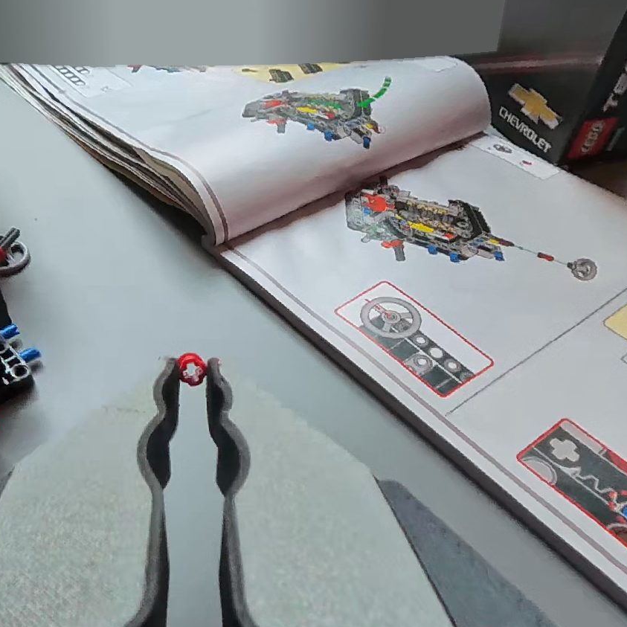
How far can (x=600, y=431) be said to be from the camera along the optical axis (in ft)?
0.778

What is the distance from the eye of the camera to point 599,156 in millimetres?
381

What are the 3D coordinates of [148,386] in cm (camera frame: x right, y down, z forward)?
(-3.4, 1.5, 11.6)

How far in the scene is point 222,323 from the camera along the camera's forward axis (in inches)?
10.10

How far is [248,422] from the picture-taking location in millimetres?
107

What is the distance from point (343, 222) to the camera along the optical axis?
0.313m

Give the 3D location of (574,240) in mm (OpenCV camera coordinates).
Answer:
(117, -29, 321)

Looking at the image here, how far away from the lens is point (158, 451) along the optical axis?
10.1 cm

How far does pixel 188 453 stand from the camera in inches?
8.06

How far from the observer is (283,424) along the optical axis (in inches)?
4.29

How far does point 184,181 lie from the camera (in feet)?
0.930
